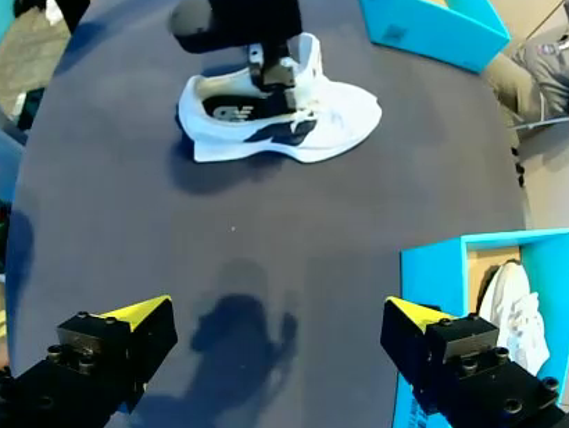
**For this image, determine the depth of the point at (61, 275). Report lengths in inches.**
13.2 in

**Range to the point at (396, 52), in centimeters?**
50.1 cm

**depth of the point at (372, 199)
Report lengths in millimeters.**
424 mm

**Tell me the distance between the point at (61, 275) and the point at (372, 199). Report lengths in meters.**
0.484 m

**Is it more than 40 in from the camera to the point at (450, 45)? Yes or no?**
No

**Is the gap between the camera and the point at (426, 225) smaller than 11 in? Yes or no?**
No

